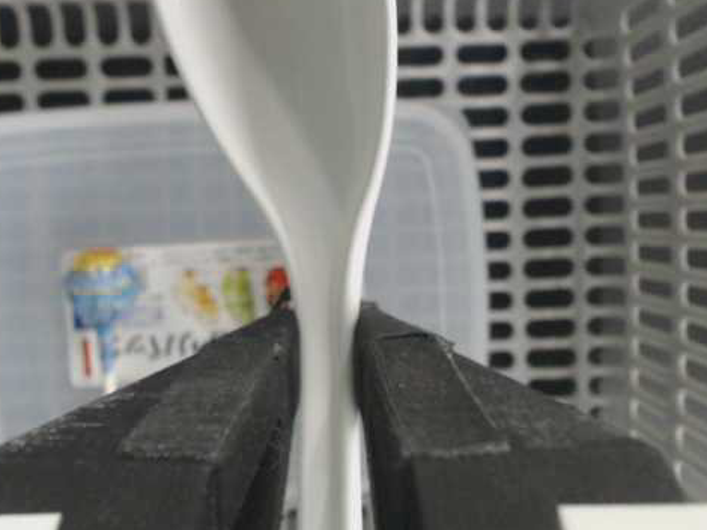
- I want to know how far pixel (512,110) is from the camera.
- 45.7 cm, roughly.
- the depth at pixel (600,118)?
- Somewhere near 46.3 cm.
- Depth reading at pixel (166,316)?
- Roughly 37.3 cm from the viewpoint.
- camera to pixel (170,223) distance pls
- 37.1 cm or so.
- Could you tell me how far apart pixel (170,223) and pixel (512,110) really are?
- 17.9 cm
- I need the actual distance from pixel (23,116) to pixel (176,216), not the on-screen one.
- Approximately 6.9 cm.
